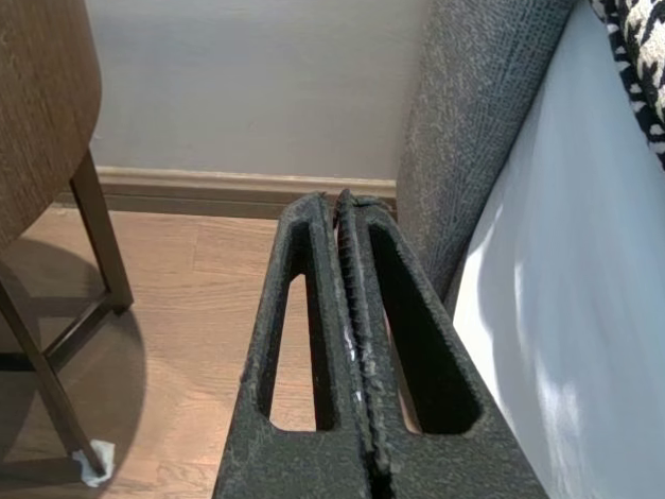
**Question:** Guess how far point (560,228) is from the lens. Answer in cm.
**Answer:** approx. 33.7 centimeters

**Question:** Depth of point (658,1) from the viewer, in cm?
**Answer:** approx. 20.9 centimeters

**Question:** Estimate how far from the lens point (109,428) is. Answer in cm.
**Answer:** approx. 75.1 centimeters

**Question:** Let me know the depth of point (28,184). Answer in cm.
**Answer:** approx. 37.7 centimeters

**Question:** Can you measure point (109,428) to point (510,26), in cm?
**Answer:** approx. 60.9 centimeters

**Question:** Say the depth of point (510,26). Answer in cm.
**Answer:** approx. 35.5 centimeters

